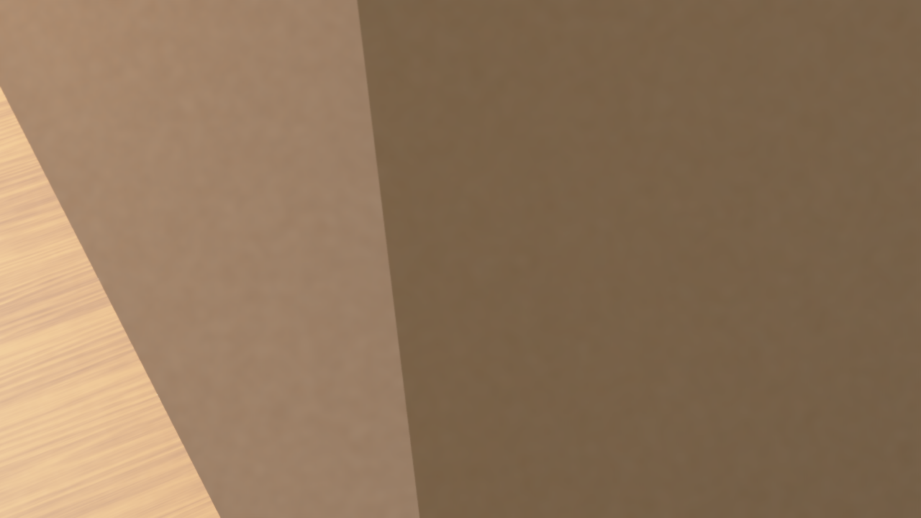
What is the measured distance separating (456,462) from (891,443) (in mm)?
61

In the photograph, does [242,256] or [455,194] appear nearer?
[455,194]

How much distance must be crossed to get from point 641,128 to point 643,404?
3.6cm

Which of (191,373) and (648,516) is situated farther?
(191,373)

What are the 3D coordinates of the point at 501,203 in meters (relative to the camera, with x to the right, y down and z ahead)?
(0.004, -0.006, 0.191)

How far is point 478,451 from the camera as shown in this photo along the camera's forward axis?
0.206 metres

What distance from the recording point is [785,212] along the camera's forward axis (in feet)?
0.680

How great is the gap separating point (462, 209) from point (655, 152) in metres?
0.022

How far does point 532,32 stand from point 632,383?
48 millimetres

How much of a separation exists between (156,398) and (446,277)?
205 mm

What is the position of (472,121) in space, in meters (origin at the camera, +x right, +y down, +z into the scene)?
(0.001, -0.014, 0.184)

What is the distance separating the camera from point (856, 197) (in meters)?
0.211

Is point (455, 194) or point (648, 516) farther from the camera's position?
point (648, 516)

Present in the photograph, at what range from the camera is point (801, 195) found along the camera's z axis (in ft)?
0.679

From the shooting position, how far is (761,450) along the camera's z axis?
0.224m

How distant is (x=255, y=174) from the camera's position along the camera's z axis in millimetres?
236

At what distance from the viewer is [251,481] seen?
0.307 m

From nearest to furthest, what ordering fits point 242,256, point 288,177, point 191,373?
point 288,177
point 242,256
point 191,373

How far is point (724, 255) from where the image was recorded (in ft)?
0.678

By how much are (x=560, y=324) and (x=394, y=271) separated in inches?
0.88

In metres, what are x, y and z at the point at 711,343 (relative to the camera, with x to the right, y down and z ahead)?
(0.029, 0.010, 0.212)

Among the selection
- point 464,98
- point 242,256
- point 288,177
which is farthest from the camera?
point 242,256

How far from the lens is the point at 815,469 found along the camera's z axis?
0.755 ft
